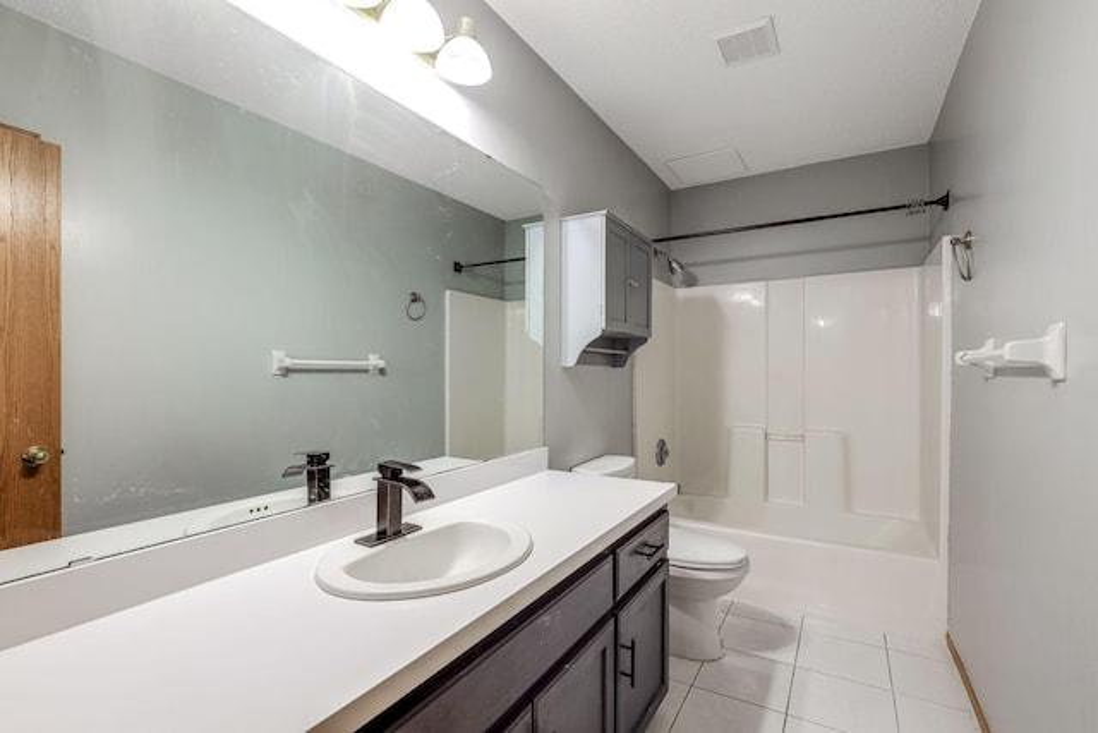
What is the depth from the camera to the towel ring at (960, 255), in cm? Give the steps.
Edges: (967, 230), (966, 281)
Physical span across the view: about 19.7 cm
Apparent span = sqrt((967 - 966)^2 + (281 - 230)^2) = 51 px
Focal length: about 510 px
Depth = focal length * physical span / apparent span = 510 * 19.7 / 51 = 197.0 cm
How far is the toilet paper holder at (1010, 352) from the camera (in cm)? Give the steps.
Edges: (954, 355), (1066, 355)
Physical span across the view: about 25.3 cm
Apparent span = 1066 - 954 = 112 px
Depth = focal length * physical span / apparent span = 510 * 25.3 / 112 = 115.2 cm
